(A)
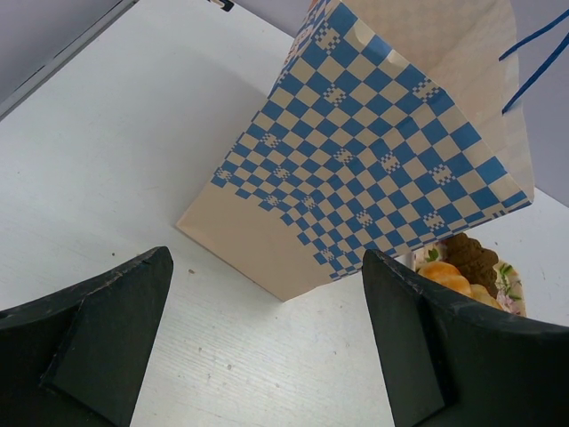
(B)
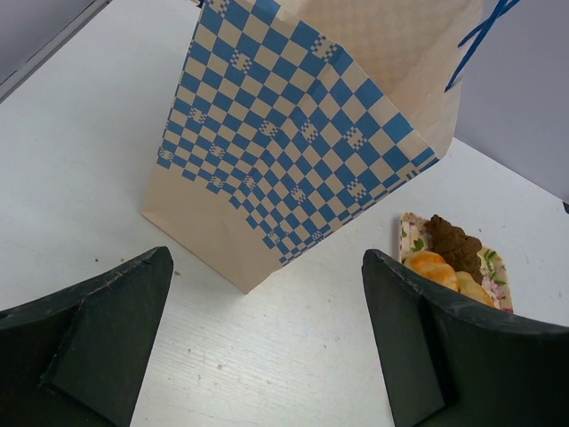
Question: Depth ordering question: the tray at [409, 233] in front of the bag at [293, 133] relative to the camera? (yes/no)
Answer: No.

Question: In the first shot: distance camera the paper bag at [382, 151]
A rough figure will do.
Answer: 21 cm.

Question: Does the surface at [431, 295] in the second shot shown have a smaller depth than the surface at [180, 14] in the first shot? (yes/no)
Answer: Yes.

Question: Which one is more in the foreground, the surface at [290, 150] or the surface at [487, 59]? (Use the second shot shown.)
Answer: The surface at [290, 150].

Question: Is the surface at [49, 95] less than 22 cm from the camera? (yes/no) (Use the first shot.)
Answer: No.

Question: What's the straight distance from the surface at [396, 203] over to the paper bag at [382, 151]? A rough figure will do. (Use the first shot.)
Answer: 4 cm.

